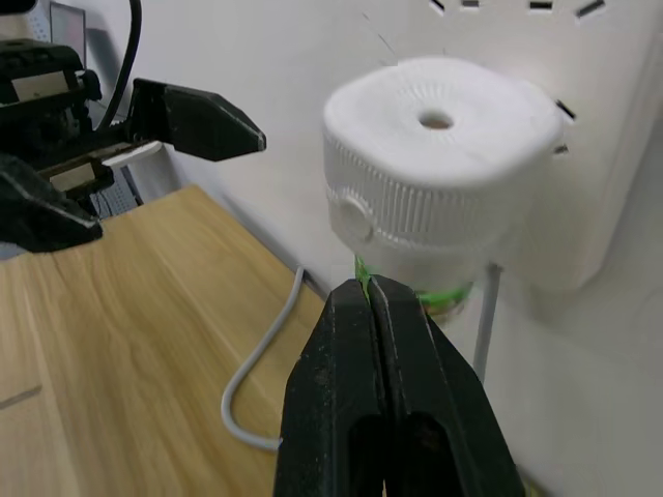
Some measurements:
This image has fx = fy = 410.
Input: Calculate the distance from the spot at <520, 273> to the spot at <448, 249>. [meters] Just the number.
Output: 0.08
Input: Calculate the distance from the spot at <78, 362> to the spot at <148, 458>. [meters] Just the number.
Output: 0.14
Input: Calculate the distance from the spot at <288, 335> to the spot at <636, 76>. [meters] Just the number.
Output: 0.32
